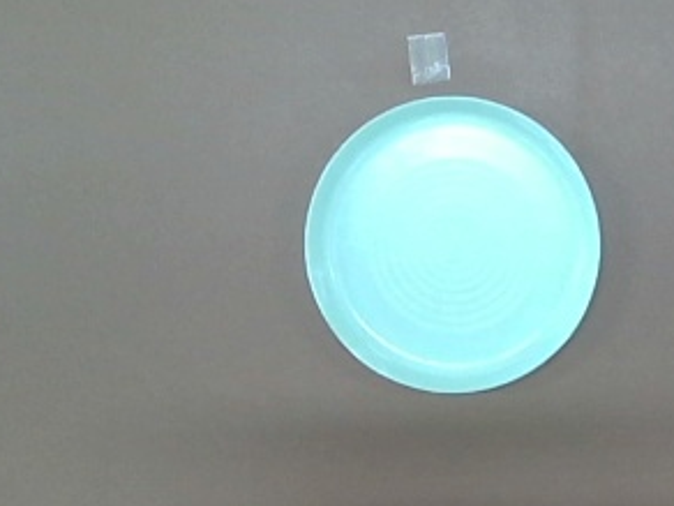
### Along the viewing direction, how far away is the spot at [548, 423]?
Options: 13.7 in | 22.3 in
22.3 in

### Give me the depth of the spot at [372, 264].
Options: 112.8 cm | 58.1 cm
58.1 cm

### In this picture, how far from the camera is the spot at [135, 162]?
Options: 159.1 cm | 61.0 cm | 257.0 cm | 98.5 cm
61.0 cm

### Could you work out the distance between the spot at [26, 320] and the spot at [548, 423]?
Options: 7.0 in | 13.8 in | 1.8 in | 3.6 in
13.8 in

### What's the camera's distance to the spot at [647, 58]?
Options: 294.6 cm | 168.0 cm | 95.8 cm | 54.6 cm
54.6 cm

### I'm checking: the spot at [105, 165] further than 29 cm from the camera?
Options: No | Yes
Yes

